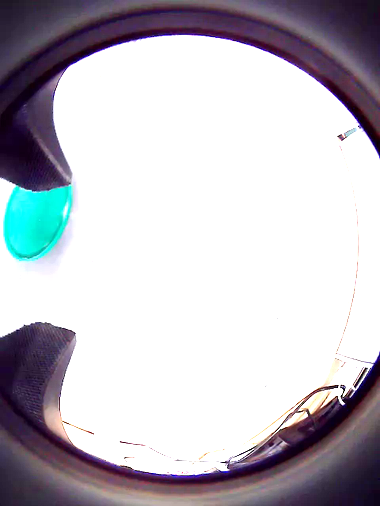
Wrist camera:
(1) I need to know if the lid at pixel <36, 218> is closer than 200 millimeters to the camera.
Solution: yep
